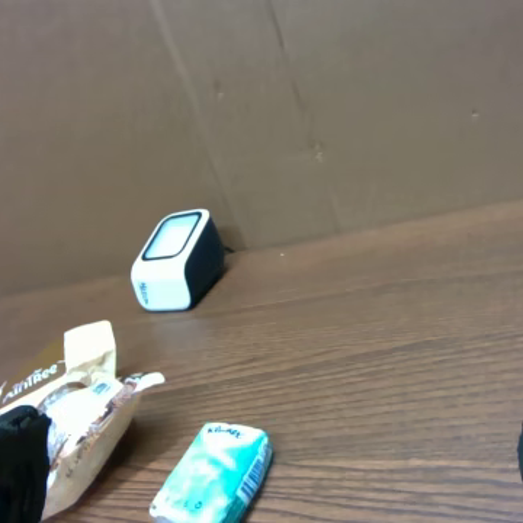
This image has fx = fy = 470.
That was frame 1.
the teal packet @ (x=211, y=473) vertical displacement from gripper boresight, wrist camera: down by 180 mm
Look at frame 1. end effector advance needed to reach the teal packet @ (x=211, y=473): 146 mm
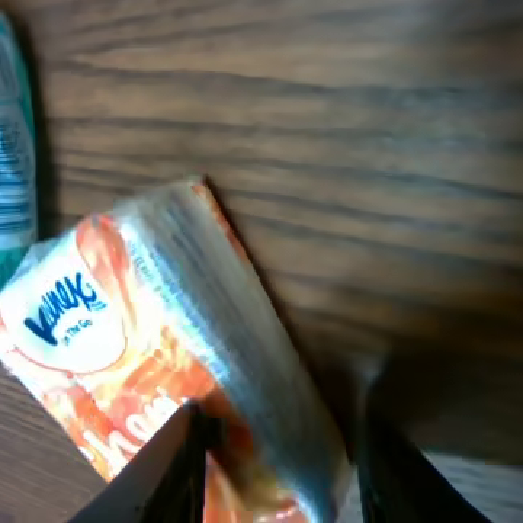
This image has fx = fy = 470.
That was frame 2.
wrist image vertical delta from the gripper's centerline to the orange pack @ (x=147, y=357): up by 16 mm
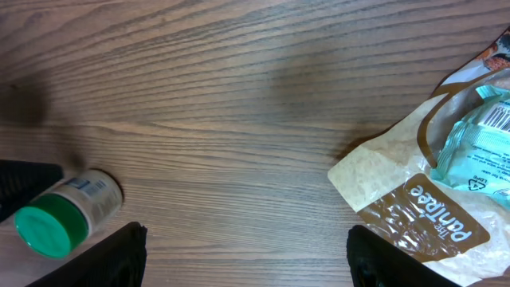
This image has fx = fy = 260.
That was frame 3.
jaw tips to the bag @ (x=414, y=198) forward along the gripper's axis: 97 mm
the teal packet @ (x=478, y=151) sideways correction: right by 154 mm
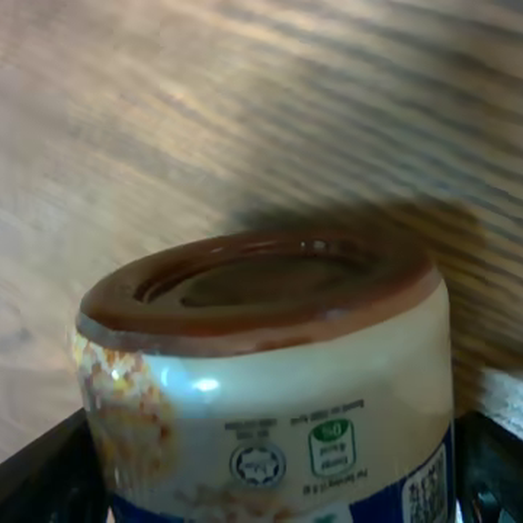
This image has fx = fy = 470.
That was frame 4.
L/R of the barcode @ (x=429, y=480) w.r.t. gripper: right
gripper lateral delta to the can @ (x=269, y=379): left by 3 mm
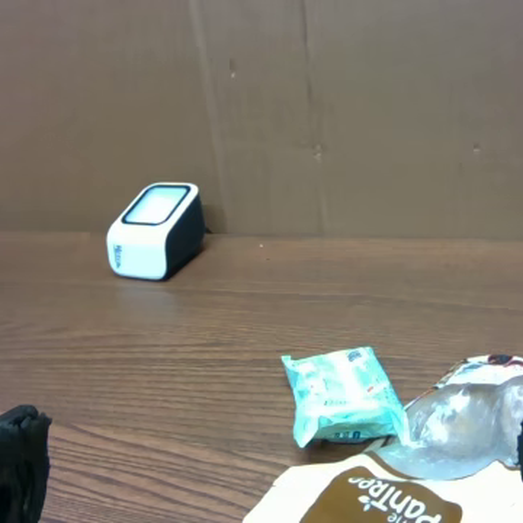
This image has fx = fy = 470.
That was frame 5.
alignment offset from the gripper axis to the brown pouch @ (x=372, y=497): right by 38 mm / down by 133 mm
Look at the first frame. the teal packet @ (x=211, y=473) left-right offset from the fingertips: left by 55 mm
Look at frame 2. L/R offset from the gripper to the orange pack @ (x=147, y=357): left by 29 mm
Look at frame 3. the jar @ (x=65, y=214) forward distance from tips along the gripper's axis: 129 mm
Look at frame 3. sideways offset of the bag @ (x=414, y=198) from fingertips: right by 129 mm
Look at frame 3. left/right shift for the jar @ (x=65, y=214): left by 187 mm
